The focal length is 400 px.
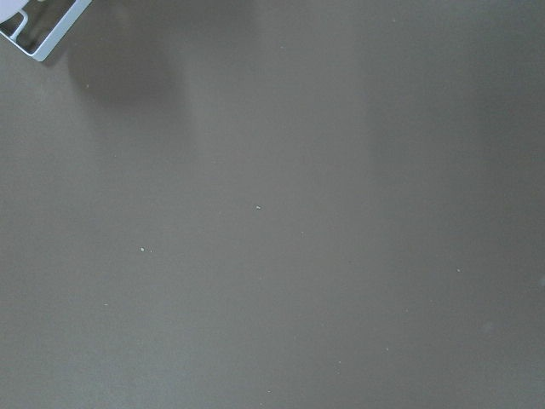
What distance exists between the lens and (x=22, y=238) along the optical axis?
0.353m

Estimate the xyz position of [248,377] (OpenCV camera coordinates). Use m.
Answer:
(-0.022, 0.153, 0.355)

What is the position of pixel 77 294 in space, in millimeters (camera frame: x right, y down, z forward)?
(-175, 78, 353)

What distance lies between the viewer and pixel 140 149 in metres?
0.352

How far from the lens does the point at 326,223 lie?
0.353 meters

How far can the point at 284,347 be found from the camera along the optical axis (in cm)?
35.4

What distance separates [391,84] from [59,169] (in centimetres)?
30.4

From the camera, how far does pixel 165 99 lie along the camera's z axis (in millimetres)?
351

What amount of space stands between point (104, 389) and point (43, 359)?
62 mm

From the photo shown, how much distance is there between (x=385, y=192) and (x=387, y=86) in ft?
0.307

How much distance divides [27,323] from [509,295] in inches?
17.03

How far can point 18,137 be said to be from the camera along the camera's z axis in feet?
1.153

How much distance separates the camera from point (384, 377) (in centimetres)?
35.5

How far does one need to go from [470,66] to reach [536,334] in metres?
0.247

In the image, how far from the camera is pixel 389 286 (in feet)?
1.159

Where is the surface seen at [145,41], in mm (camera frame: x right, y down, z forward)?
(-113, -147, 351)

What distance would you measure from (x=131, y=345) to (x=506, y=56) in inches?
16.62

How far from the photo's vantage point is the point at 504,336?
35.4 centimetres
